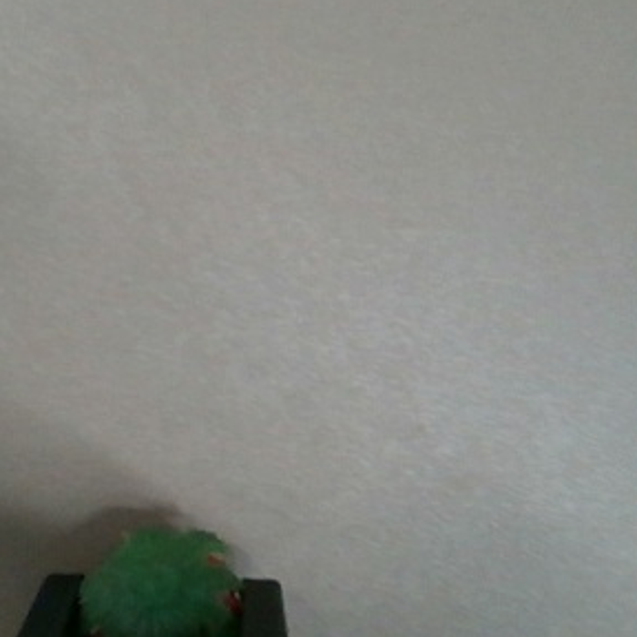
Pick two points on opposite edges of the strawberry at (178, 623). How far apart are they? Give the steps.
Actual span ~ 2.6 cm
Edge pixels: (82, 623), (239, 623)
Span in pixels = 239 - 82 = 157 px
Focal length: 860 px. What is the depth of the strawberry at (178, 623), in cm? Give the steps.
Depth = focal length * actual span / span in pixels = 860 * 2.6 / 157 = 14.2 cm
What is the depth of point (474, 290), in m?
0.169
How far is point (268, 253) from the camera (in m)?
0.161
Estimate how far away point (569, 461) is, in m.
0.177
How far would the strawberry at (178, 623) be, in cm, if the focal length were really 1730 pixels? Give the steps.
Depth = focal length * actual span / span in pixels = 1730 * 2.6 / 157 = 28.6 cm
